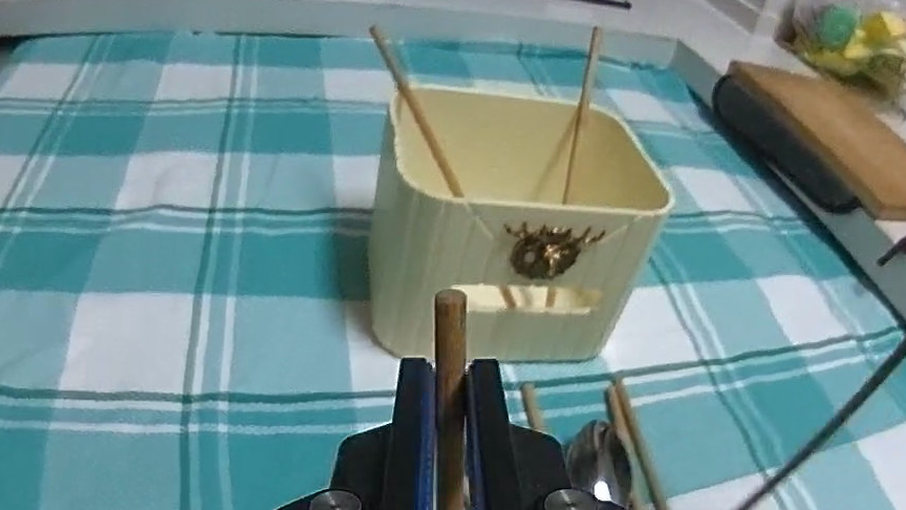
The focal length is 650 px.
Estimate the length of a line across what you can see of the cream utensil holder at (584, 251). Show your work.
True size ≈ 17.4 cm
Edges: (506, 359), (534, 97)
Apparent size = sqrt((534 - 506)^2 + (359 - 97)^2) = 263 px
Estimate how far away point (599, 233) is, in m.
0.341
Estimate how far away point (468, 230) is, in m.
0.327
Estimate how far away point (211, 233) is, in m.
0.442
